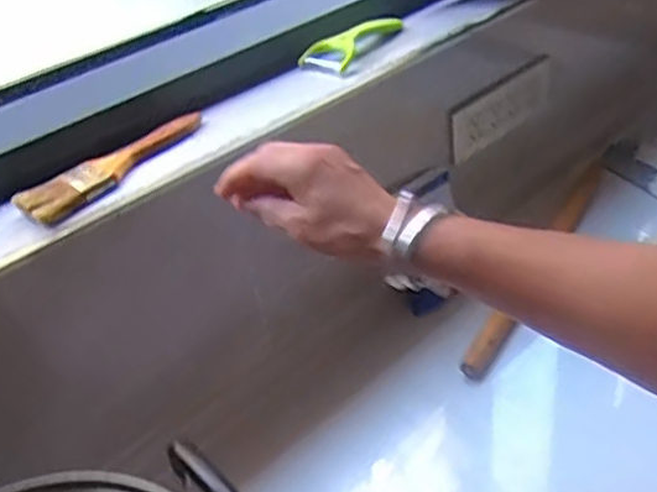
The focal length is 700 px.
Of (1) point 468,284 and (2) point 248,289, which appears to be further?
(2) point 248,289

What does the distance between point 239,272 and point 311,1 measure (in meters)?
0.317

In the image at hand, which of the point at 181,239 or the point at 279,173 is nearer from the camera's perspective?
the point at 279,173

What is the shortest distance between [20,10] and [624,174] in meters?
1.901

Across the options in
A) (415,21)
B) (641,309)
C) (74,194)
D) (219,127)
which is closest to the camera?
(641,309)

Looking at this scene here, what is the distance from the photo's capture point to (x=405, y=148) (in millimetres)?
803

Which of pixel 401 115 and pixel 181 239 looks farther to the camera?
pixel 401 115

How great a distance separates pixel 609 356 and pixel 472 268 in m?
0.085

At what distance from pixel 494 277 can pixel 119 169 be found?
1.161ft

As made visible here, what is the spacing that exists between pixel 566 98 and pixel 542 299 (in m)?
0.723

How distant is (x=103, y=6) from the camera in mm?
2283

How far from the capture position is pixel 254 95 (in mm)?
704

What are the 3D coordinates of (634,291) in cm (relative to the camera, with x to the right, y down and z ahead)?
(15.2, 2.2, 34.6)

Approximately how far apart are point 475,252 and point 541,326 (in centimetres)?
5.5

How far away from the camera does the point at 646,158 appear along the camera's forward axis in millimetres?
1033

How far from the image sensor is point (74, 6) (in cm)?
224.4

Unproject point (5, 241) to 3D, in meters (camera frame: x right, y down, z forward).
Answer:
(-0.264, -0.004, 0.572)

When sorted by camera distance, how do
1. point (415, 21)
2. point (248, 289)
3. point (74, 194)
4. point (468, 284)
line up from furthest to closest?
point (415, 21) → point (248, 289) → point (74, 194) → point (468, 284)

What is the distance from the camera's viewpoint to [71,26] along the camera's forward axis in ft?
7.404

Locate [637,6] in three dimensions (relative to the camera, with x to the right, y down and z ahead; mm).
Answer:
(609, -471, 1367)

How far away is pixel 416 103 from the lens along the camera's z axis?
78.9 cm

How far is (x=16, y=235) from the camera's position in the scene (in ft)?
1.886

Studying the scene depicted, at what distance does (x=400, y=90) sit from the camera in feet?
2.547
